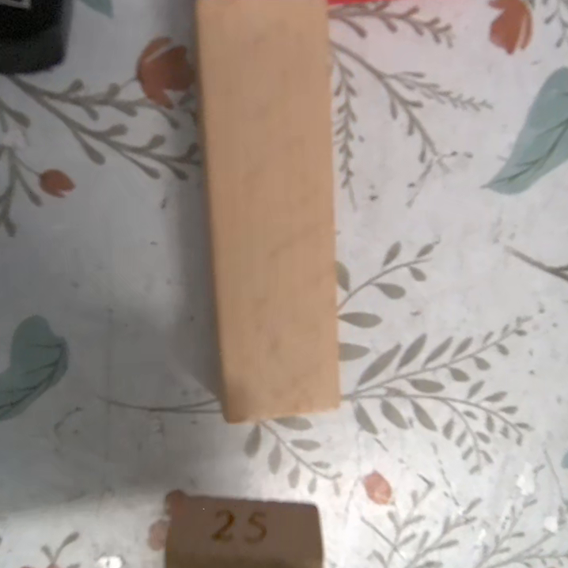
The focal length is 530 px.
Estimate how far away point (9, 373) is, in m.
0.11
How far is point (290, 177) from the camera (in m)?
0.10
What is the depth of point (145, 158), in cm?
10.9
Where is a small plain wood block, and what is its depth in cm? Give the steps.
Position in the image: (265, 45)
Endpoints: (210, 209), (332, 203)
Size in pixels = √((332 - 210)² + (209 - 203)²) = 122 px
Physical size ≈ 2.4 cm
Distance = focal length × physical size / size in pixels = 530 × 2.4 / 122 = 10.4 cm
